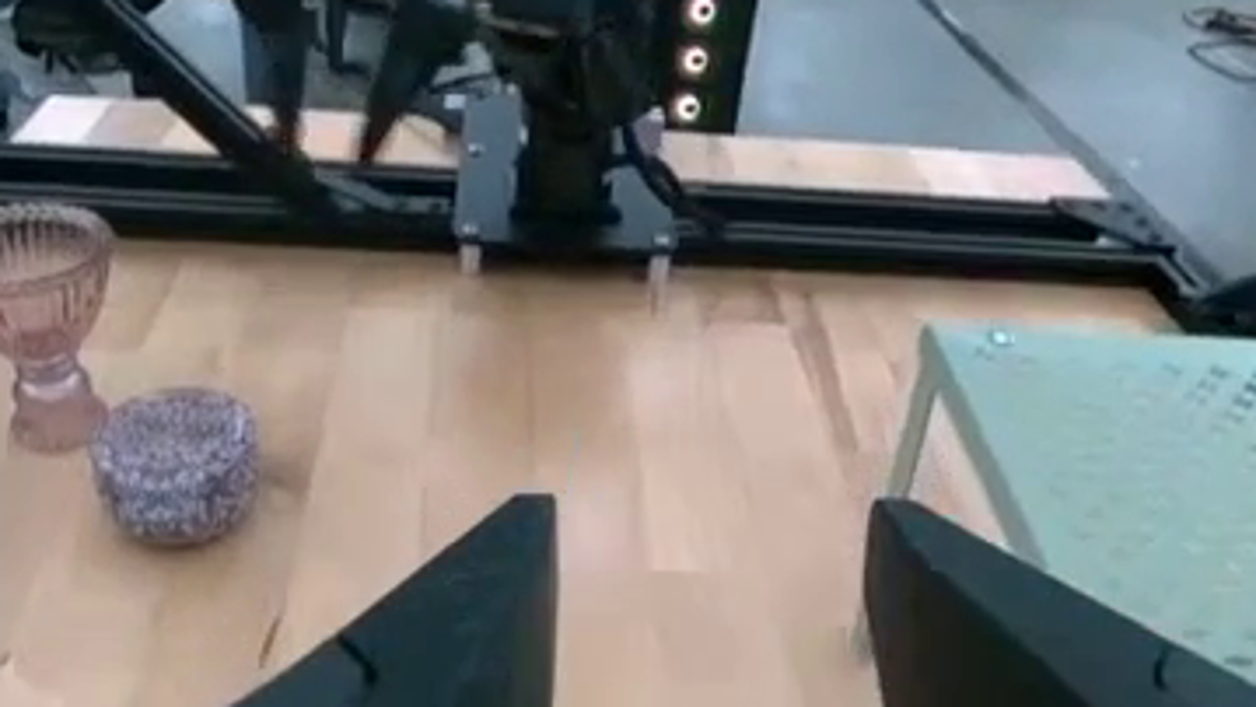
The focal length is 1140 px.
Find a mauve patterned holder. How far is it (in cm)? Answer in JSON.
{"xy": [176, 446], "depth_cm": 43.3}
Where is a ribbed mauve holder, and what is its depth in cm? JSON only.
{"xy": [12, 257], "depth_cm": 46.2}
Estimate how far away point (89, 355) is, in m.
0.537
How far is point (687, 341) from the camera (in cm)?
60.4
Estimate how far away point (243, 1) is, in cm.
46.3
